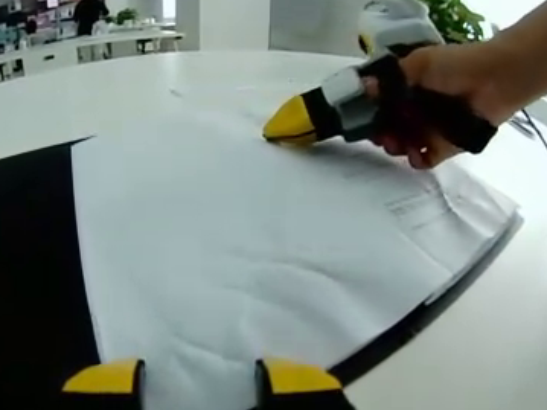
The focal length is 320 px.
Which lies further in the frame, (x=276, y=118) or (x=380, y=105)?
(x=276, y=118)

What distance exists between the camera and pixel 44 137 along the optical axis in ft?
0.981

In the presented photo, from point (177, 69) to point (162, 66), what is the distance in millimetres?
66

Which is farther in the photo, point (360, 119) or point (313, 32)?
point (313, 32)

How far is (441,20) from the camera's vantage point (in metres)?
0.692

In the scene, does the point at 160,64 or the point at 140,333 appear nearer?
the point at 140,333

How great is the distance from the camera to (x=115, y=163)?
0.251 metres

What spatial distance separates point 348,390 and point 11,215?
0.243 m

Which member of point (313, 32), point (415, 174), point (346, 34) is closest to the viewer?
point (415, 174)

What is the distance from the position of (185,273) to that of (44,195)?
0.145 metres

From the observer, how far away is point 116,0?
508.0 centimetres

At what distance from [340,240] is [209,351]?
102mm

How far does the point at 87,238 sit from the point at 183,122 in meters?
0.200

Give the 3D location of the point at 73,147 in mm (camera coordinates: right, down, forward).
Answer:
(-200, -62, 278)

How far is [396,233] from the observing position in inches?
7.87

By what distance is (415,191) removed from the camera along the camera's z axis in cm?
25.1

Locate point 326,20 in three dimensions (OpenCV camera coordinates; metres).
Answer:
(0.631, -1.836, 2.843)

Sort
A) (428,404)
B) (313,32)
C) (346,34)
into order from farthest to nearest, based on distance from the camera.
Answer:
(313,32) > (346,34) > (428,404)

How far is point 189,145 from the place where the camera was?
0.935ft

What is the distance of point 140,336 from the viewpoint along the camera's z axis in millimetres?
123

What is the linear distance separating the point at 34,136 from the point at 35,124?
0.053m

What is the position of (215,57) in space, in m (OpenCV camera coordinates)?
(-0.150, -0.432, 0.856)

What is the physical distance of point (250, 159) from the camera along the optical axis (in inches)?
10.51
